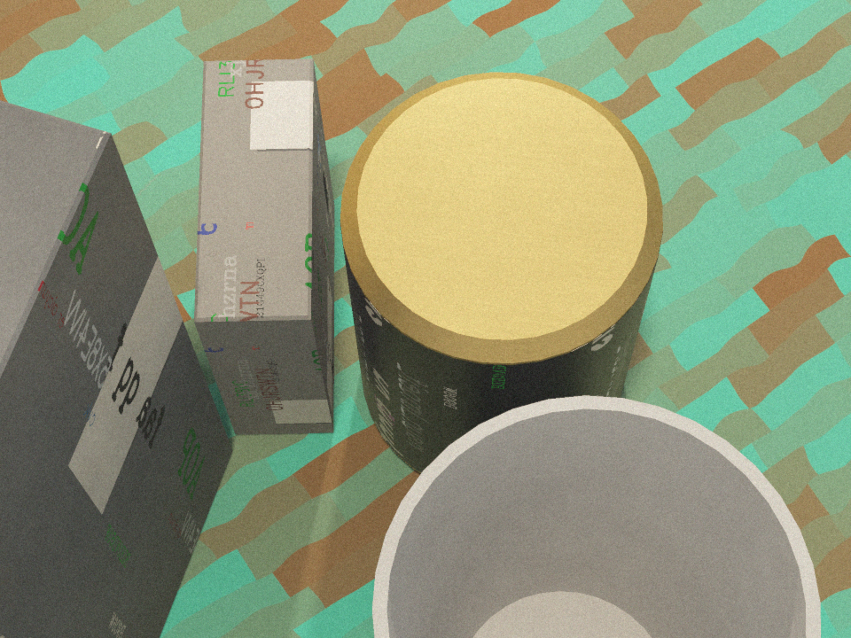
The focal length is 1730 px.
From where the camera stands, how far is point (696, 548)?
405 mm

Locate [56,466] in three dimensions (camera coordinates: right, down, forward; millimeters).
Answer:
(-72, 29, 338)

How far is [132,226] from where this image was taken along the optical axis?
0.34m

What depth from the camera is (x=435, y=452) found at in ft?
1.49

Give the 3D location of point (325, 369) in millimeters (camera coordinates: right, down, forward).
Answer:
(-26, 13, 458)

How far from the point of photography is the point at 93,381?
345mm

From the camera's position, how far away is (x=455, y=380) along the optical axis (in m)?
0.40

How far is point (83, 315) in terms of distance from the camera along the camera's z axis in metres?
0.33

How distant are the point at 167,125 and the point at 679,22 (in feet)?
0.53

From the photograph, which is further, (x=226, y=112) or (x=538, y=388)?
(x=226, y=112)

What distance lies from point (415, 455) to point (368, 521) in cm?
2.6

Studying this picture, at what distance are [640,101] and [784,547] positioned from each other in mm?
202

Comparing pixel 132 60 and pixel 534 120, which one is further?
pixel 132 60

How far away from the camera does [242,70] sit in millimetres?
434

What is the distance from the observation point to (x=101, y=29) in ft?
1.77

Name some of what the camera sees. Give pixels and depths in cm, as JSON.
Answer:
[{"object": "can", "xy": [495, 254], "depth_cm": 38.8}]

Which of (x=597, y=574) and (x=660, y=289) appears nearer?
(x=597, y=574)

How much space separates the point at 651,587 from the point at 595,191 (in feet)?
0.36
